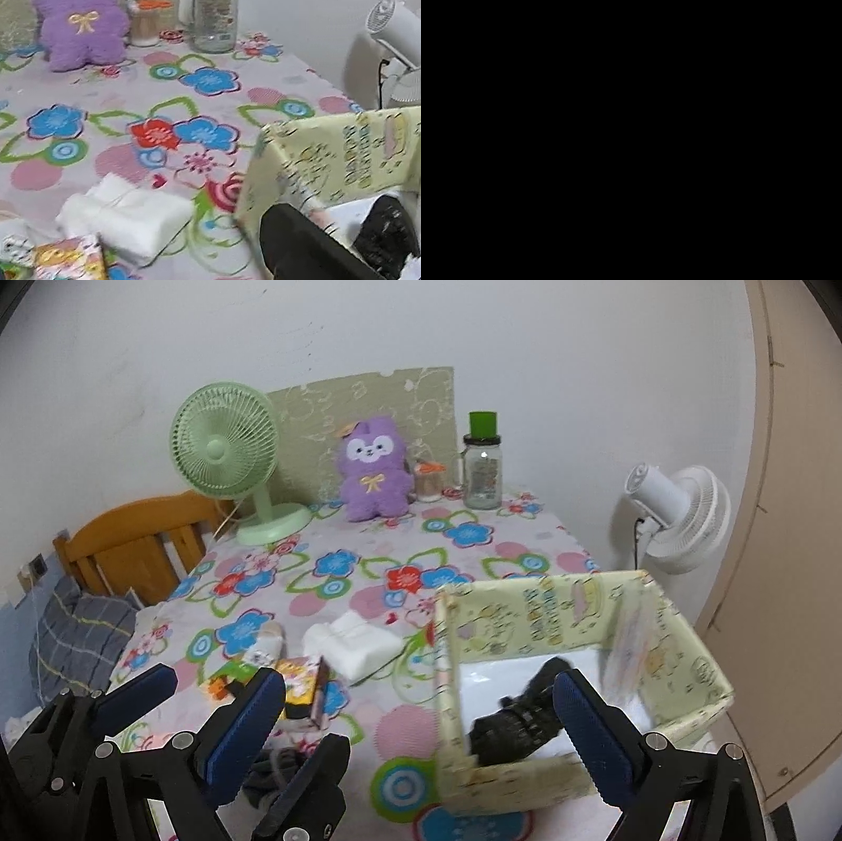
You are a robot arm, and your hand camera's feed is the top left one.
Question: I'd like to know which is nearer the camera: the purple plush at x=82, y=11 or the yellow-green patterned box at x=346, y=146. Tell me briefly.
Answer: The yellow-green patterned box is in front.

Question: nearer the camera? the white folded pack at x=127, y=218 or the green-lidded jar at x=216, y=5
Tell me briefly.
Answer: The white folded pack is in front.

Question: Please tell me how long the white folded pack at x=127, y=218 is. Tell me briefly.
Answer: 9.9 cm, roughly.

